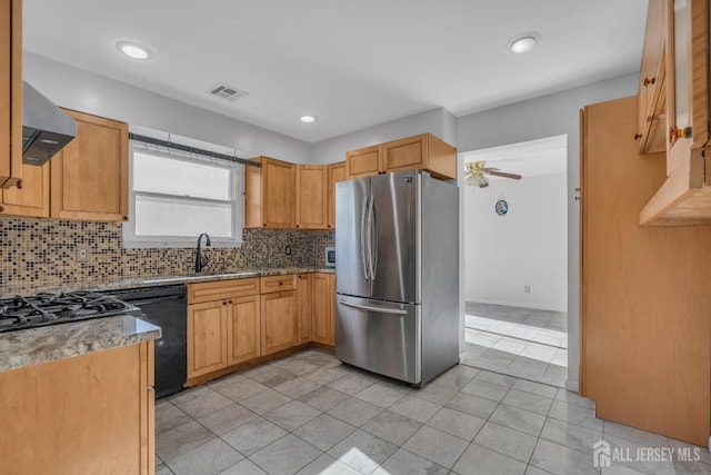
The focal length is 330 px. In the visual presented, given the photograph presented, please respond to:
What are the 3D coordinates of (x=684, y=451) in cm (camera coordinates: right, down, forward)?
(194, 126, 197)

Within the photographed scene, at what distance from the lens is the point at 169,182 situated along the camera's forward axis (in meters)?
3.32

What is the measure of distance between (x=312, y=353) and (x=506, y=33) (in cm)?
344

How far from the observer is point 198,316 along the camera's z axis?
2877 millimetres

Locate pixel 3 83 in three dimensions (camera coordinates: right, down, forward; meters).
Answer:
(-1.14, -0.50, 1.09)

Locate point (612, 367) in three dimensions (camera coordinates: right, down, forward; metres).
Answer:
(1.71, 0.87, 2.23)

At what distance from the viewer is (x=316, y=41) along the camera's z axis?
2316mm

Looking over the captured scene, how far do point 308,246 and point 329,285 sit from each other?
3.45ft

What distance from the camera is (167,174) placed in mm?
3309

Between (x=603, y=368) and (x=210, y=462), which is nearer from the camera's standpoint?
(x=210, y=462)

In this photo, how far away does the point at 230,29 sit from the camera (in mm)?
2189

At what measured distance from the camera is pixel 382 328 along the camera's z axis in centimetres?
304

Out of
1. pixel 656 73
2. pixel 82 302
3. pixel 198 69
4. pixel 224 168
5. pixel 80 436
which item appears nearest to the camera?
pixel 80 436

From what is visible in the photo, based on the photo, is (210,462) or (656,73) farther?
(210,462)

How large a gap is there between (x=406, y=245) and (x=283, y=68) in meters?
1.76

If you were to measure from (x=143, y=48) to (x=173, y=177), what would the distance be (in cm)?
127

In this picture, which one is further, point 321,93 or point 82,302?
point 321,93

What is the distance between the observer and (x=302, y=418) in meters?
2.37

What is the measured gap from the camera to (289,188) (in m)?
4.05

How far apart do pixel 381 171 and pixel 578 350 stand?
2.35 meters

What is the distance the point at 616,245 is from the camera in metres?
2.24

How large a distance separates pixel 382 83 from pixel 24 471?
309 cm

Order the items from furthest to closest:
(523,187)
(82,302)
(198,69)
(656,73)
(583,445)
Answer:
1. (523,187)
2. (198,69)
3. (583,445)
4. (82,302)
5. (656,73)
